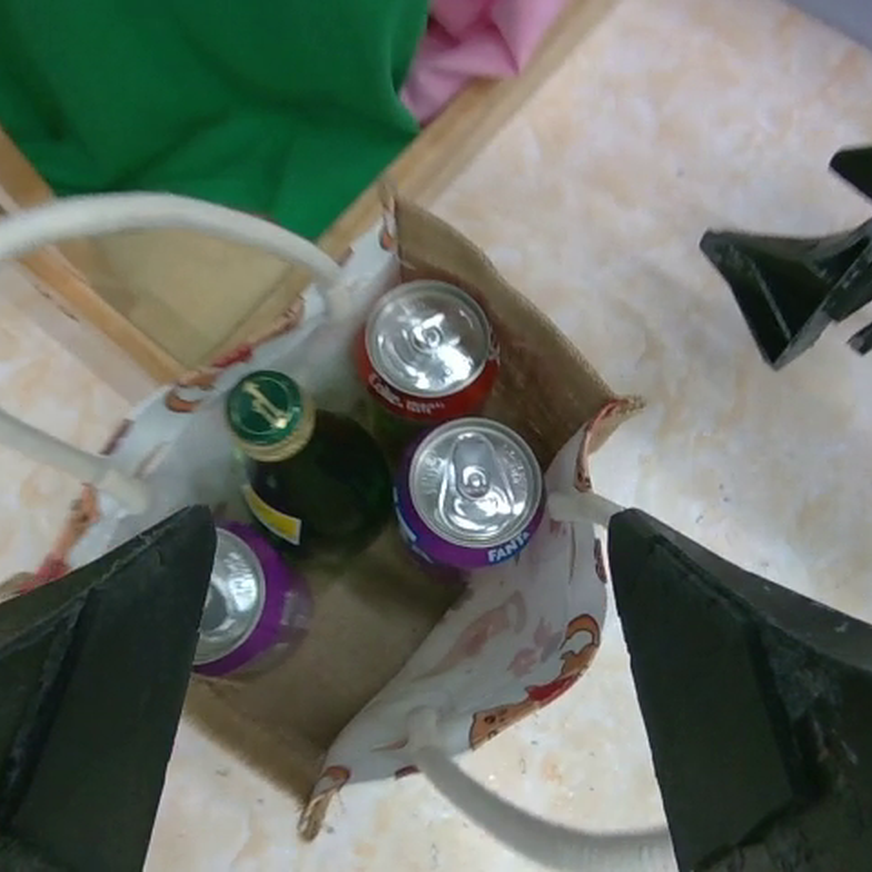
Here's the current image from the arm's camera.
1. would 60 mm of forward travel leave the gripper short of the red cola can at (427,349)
yes
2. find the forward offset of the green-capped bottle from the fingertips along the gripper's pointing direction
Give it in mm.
The remaining forward travel before the fingers are even with the green-capped bottle is 84 mm.
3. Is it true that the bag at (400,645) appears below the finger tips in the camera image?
Yes.
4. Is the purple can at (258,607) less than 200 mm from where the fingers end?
yes
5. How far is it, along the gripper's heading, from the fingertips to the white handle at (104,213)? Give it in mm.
The gripper's remaining advance to be level with the white handle at (104,213) is 79 mm.
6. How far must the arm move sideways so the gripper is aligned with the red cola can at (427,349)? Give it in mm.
To line the gripper up with the red cola can at (427,349), it needs to move 6 mm to the right.
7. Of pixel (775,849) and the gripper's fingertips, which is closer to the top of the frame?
The gripper's fingertips are closer to the top edge than pixel (775,849).
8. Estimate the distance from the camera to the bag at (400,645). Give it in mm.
In this image, the depth of the bag at (400,645) is roughly 379 mm.
